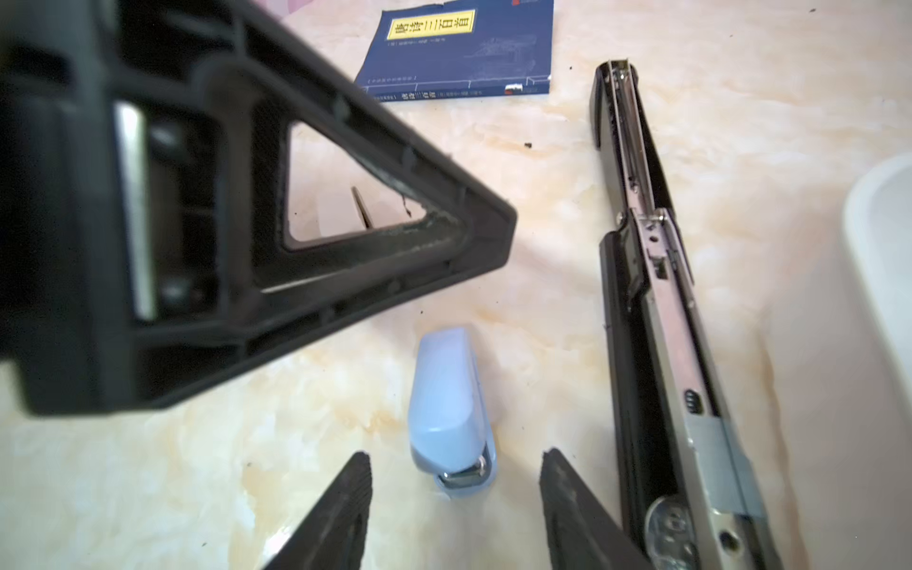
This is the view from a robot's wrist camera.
**Toward the long black stapler @ x=641, y=276: must the small light-blue stapler @ x=447, y=404 shift left or right in the frame?**
Right

**The direction from the small light-blue stapler @ x=447, y=404 to the long black stapler @ x=641, y=276 in the image: down or up?**
Up

**Would a 2.6 centimetres advance of the gripper push its fingertips past the spot where they're even with the long black stapler @ x=641, y=276? (yes/no)**
No

